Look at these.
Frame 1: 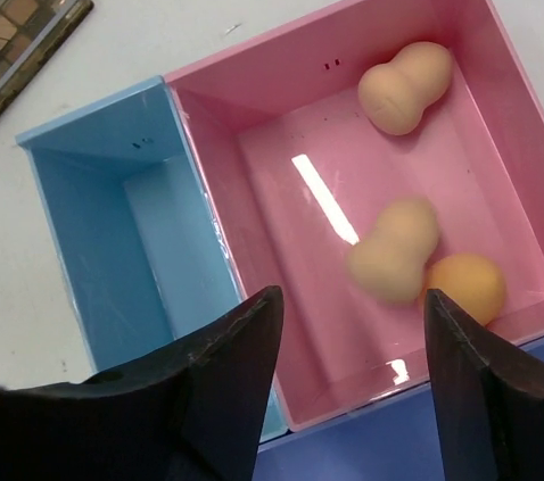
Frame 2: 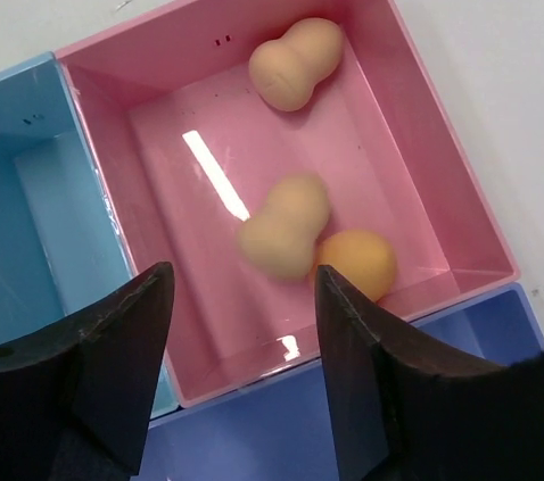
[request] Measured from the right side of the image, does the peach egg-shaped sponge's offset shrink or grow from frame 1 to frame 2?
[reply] grow
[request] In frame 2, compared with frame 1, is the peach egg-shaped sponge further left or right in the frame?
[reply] left
